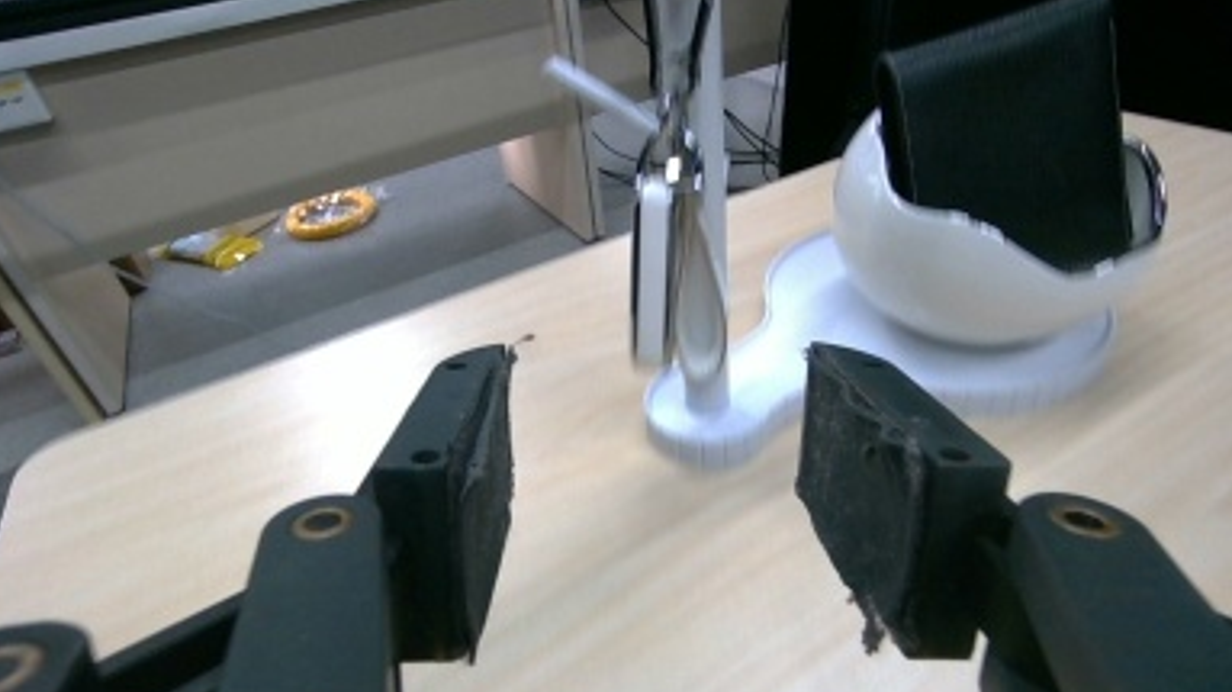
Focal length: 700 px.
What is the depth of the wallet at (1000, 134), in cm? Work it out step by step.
Actual size ≈ 10.2 cm
Edge pixels: (884, 145), (1121, 124)
Size in pixels = √((1121 − 884)² + (145 − 124)²) = 238 px
Depth = focal length × actual size ÷ size in pixels = 700 × 10.2 ÷ 238 = 30.0 cm
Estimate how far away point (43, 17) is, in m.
0.903
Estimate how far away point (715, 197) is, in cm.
25.3
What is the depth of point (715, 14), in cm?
21.5
